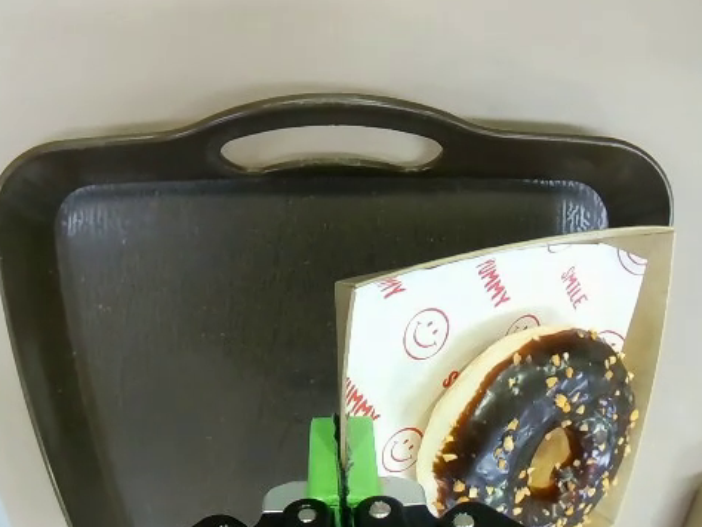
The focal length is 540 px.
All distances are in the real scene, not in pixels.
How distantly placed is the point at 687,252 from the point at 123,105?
0.277 meters

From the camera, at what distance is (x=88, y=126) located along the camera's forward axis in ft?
0.683

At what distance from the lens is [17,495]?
25.7cm

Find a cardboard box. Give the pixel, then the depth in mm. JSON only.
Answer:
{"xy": [507, 292], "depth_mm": 165}

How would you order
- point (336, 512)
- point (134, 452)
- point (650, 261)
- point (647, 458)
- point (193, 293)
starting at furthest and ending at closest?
point (647, 458), point (134, 452), point (193, 293), point (650, 261), point (336, 512)

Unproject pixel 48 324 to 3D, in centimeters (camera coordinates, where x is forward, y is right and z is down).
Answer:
(21.7, -13.8, 2.7)

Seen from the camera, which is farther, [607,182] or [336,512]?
[607,182]

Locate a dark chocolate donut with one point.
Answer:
(541,427)

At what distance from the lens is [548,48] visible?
0.211 m

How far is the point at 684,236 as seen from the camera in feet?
0.777

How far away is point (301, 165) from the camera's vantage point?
214 mm

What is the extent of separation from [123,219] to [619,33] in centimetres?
23.7

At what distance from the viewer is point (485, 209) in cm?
22.5

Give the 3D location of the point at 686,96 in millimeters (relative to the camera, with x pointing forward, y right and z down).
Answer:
(218, 163, -83)

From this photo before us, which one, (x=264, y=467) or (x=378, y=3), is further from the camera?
(x=264, y=467)

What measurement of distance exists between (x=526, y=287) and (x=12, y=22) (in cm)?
24.1

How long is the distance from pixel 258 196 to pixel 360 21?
8.4cm

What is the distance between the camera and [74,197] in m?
0.213

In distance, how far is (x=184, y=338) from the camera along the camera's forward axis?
232 mm
